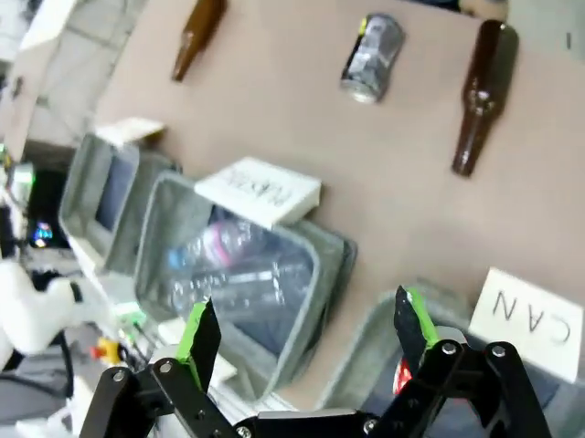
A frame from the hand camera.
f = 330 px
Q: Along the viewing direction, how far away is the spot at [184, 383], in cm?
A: The camera is 9 centimetres from the spot at [184, 383].
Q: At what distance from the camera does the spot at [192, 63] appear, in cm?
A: Approximately 57 centimetres.
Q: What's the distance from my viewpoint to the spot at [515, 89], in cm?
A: Roughly 32 centimetres.
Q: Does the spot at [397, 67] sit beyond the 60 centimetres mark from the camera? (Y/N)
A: N
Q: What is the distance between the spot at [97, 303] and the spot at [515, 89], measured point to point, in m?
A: About 0.92 metres apart.
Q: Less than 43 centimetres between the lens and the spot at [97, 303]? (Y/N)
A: N
